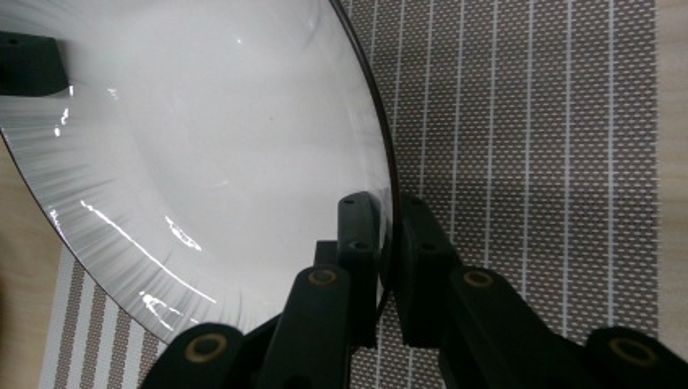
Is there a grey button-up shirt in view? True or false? False
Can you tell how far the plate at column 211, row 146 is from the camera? 14.9cm
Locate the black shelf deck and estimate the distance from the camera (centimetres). Not in this picture
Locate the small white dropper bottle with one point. Not found
